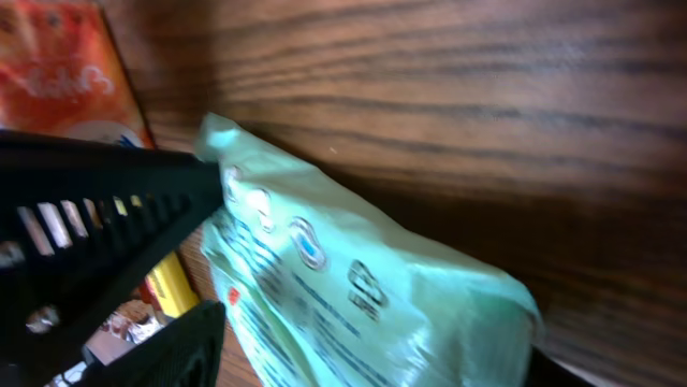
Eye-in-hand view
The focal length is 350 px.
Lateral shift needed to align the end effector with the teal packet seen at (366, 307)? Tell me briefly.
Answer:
Roughly 0.6 cm right.
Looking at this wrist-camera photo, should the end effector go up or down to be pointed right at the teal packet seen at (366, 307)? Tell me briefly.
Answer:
Up, toward the teal packet seen at (366, 307).
